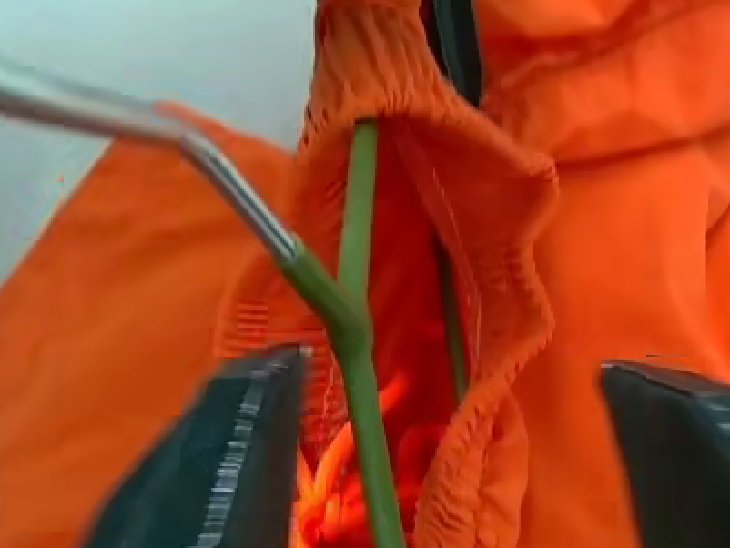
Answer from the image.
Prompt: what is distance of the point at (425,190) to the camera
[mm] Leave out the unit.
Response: 174

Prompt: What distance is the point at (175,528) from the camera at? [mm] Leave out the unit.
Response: 61

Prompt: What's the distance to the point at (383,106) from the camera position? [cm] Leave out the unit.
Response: 15.5

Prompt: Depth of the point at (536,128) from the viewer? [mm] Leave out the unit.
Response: 225

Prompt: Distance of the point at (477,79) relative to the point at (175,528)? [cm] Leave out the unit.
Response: 15.8

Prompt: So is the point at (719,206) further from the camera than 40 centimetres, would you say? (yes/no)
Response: No.

